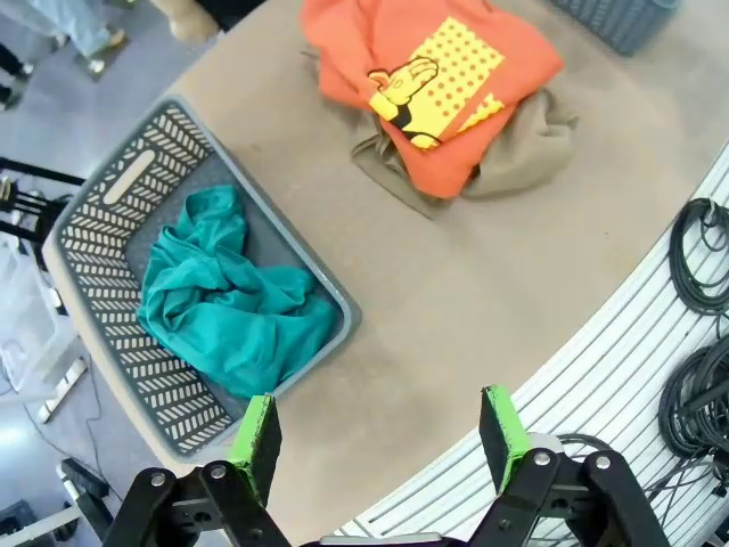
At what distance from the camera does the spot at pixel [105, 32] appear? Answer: Approx. 148 centimeters.
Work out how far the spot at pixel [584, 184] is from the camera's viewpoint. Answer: Approx. 41 centimeters.
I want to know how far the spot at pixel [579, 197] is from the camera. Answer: Approx. 41 centimeters.
